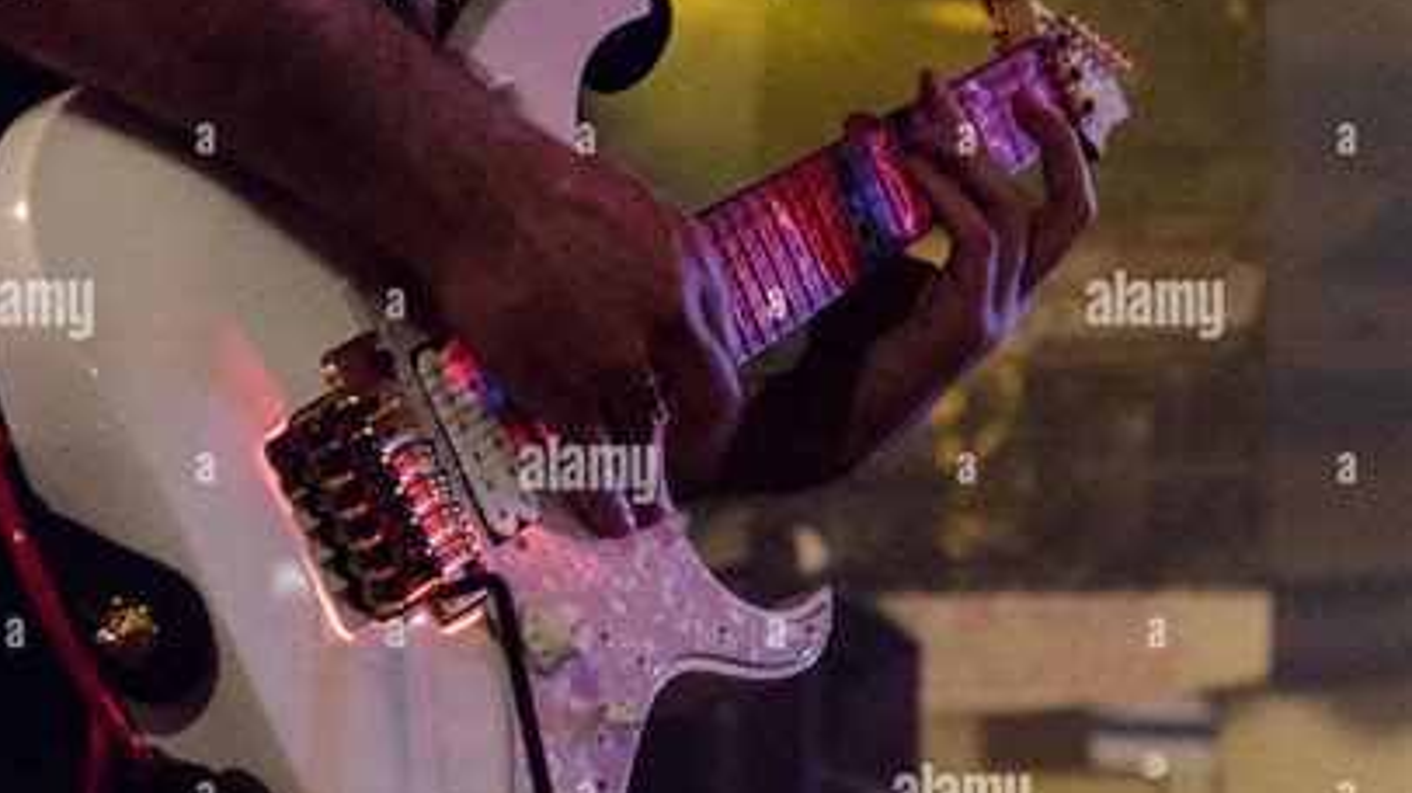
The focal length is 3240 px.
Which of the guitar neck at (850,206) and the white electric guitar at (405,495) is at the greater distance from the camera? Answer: The guitar neck.
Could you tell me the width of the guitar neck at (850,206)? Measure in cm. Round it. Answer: 6 cm.
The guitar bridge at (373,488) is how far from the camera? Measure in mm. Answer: 1274 mm.
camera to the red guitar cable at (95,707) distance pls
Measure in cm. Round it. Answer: 119 cm.
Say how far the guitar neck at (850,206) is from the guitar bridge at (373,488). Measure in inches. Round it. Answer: 13 in.
